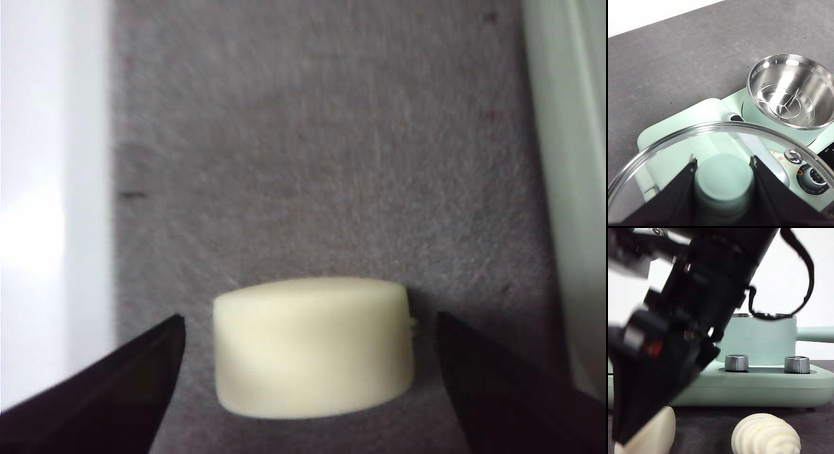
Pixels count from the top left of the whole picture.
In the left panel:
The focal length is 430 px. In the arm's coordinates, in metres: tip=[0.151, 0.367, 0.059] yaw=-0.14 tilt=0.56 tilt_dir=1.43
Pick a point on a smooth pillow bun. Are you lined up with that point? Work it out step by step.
Smooth pillow bun: pixel (312, 345)
Going straight down, the gripper lands at: (314, 327)
Offset right in the image ≈ 0.000 m
Offset up in the image ≈ -0.004 m
Image right, in the arm's axes = (cos(yaw), sin(yaw)) = (cos(-0.14), sin(-0.14)) = (0.990, -0.140)
Image up, in the arm's axes = (-sin(yaw), cos(yaw)) = (0.140, 0.990)
Move = offset right × image right + offset up × image up = 0.000 × (0.990, -0.140) + (-0.004) × (0.140, 0.990) = (-0.001, -0.004) m
New position = tip + move = (0.151, 0.367) + (-0.001, -0.004) = (0.150, 0.363) m
Distance to move = √((-0.001)² + (-0.004)²) = 0.004 m
Lined up (within 0.02 m)? 0.004 < 0.02, so yes
